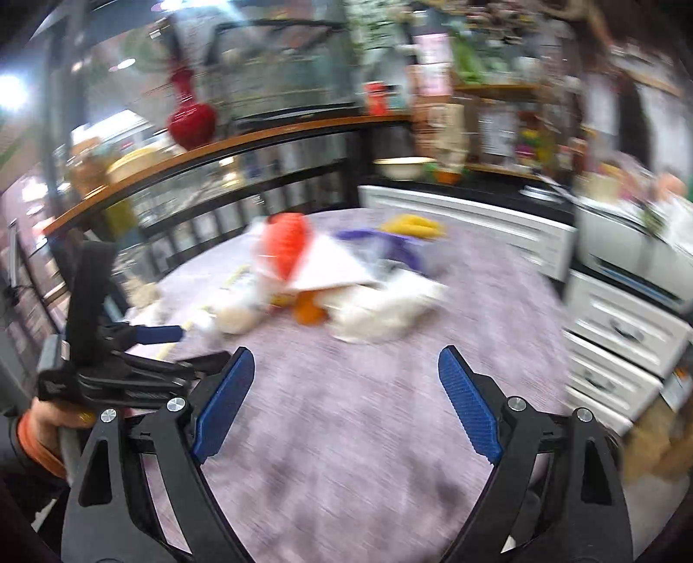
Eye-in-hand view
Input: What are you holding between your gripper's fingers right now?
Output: Nothing, the gripper is empty.
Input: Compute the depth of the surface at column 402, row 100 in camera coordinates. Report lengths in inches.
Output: 39.8
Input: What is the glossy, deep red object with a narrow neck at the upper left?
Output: It looks like a red vase.
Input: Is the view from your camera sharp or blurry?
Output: It's blurry, with the background looking smeared as if by motion.
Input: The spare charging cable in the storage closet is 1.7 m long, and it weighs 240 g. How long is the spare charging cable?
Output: 1.7 m
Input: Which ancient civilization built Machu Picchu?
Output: Machu Picchu was built by the Inca, in the 15th century.
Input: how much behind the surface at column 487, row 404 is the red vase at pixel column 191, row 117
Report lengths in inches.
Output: 27.1
